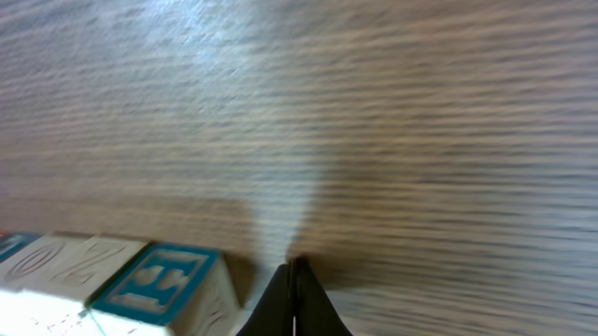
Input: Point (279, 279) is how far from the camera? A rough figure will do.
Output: 8 centimetres.
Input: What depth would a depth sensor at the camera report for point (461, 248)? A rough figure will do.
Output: 7 centimetres.
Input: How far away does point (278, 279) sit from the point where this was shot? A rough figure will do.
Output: 8 centimetres.
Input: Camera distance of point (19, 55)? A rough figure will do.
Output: 9 centimetres.
